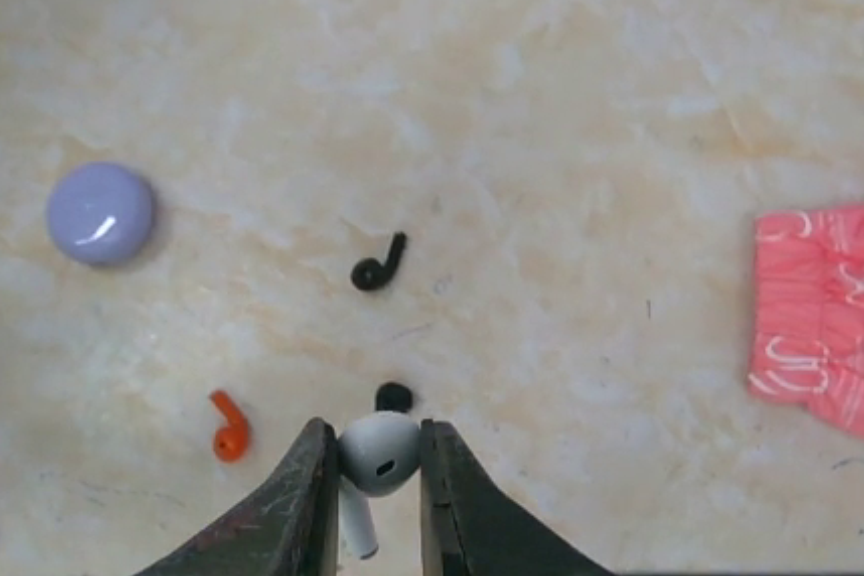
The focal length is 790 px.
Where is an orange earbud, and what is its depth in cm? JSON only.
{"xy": [232, 442], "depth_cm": 33.9}
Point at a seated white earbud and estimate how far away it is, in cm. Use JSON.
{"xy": [379, 444], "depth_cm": 13.9}
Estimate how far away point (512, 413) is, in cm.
34.0
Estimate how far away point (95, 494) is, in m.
0.350
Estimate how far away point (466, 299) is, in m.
0.354
